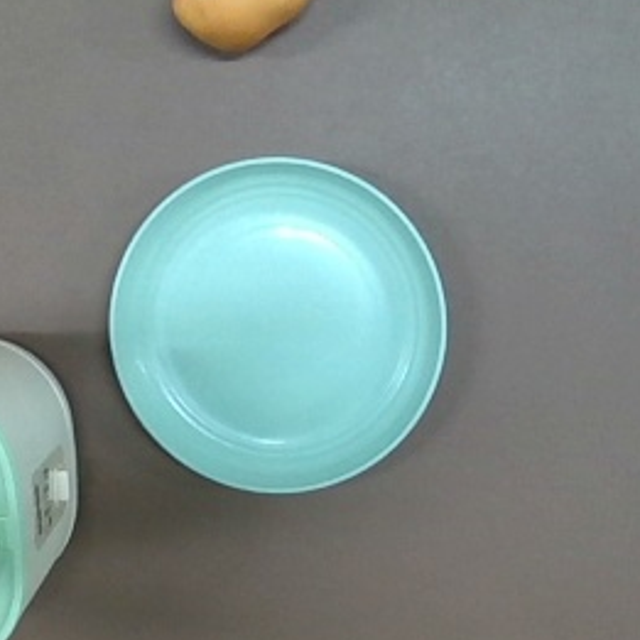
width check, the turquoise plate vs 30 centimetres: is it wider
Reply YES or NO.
NO
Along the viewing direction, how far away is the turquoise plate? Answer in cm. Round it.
The camera is 58 centimetres from the turquoise plate.
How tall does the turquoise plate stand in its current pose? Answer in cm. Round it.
It's 2 centimetres tall.
